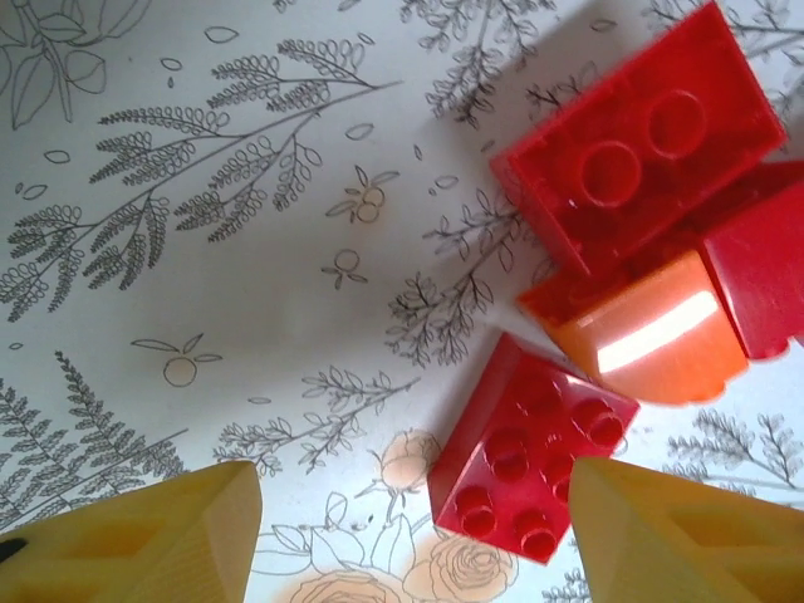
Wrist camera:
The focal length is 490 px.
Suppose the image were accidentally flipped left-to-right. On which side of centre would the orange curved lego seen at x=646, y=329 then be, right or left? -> left
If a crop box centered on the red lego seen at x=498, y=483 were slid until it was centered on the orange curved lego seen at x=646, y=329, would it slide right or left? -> right
